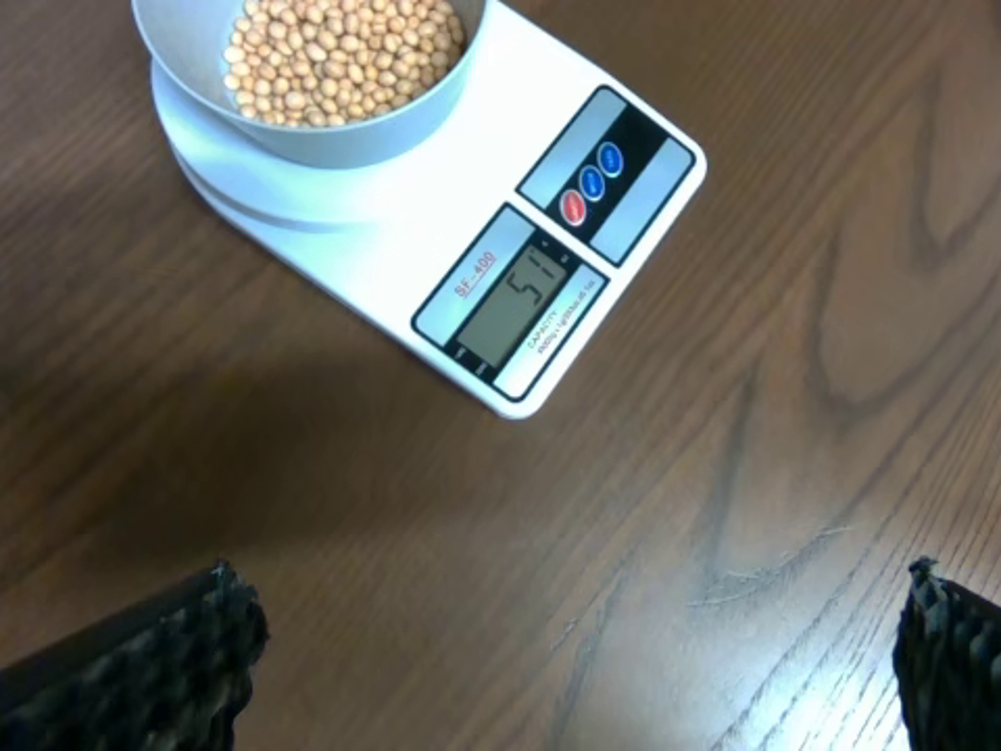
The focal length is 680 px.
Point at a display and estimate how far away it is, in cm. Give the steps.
Position in the image: (526, 288)
Edge pixels: (476, 353), (548, 258)
Span in pixels = √((548 - 476)² + (353 - 258)²) = 119 px
Actual span ≈ 5.0 cm
Distance from the camera = focal length · actual span / span in pixels = 680 · 5.0 / 119 = 28.6 cm
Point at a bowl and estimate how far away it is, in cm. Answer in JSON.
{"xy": [188, 49], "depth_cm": 23.5}
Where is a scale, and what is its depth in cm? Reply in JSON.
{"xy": [480, 240], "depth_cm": 28.0}
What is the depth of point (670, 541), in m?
0.283
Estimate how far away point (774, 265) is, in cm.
31.7
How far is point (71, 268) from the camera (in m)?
0.279
